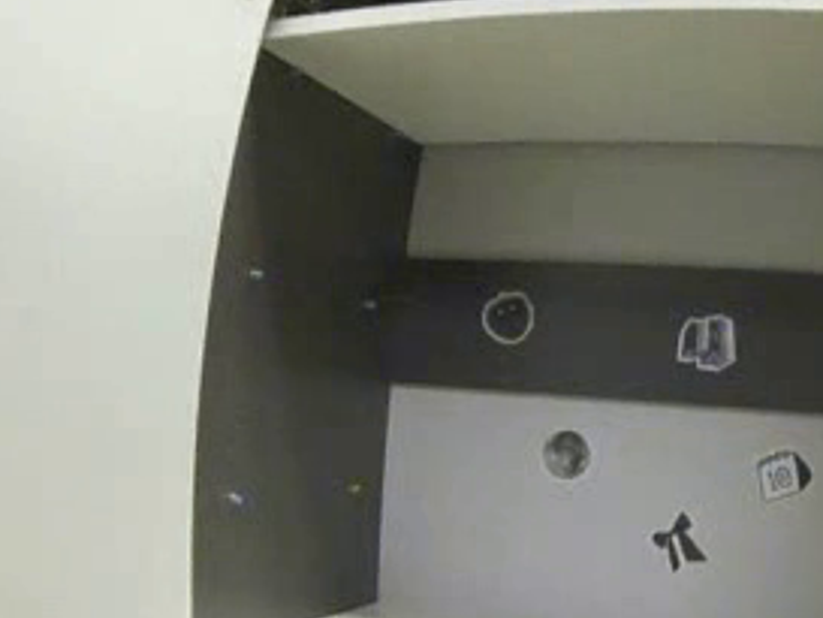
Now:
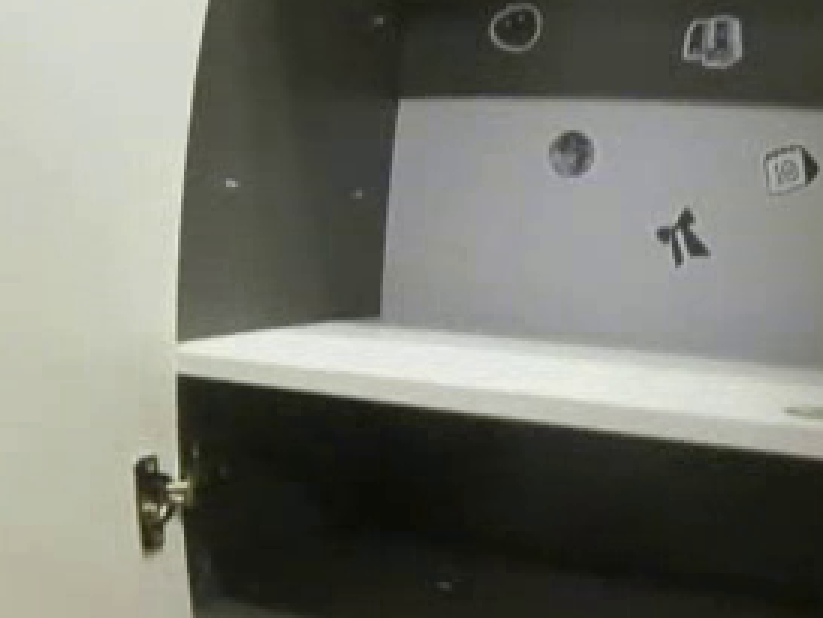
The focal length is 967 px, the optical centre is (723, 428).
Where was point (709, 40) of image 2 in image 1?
[702, 341]
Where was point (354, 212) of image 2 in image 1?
[349, 505]
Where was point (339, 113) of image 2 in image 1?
[331, 399]
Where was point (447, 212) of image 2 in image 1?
[442, 506]
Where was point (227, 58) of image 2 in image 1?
[225, 365]
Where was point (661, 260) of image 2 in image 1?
[658, 565]
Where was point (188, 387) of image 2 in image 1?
out of view
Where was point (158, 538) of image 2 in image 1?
out of view
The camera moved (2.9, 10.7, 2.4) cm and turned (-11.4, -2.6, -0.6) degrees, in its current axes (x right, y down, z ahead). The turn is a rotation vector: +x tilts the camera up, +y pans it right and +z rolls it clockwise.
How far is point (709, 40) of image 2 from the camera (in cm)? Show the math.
In image 1: (702, 341)
Lens distortion: too large to triangulate
Depth: about 65.8 cm
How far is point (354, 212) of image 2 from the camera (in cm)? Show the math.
In image 1: (349, 505)
Lens distortion: too large to triangulate
Depth: about 68.6 cm
